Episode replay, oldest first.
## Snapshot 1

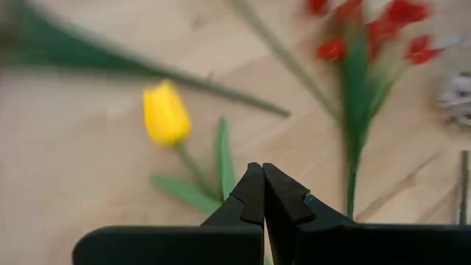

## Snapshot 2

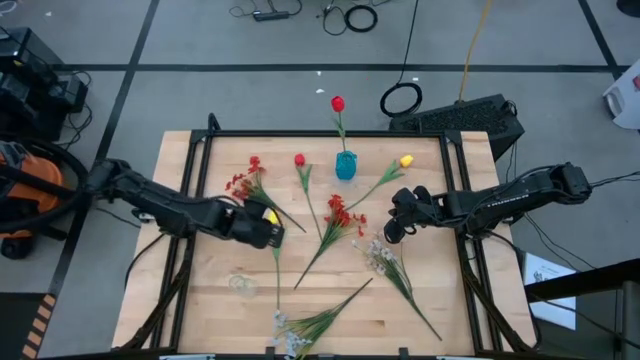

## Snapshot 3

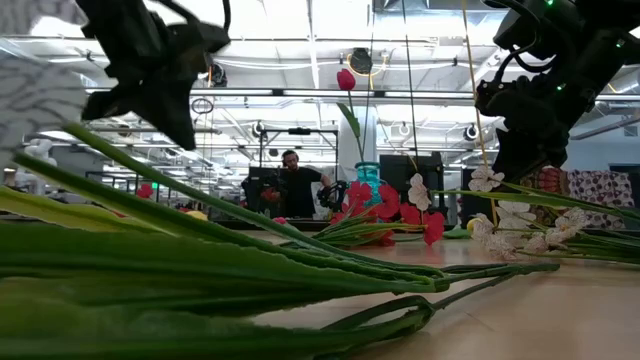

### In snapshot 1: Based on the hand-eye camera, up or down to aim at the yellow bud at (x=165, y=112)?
Up, in the camera frame.

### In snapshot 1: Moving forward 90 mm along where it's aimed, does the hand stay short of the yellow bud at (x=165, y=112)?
no

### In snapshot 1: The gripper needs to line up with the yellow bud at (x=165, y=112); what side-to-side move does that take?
About 63 mm to the left, I think.

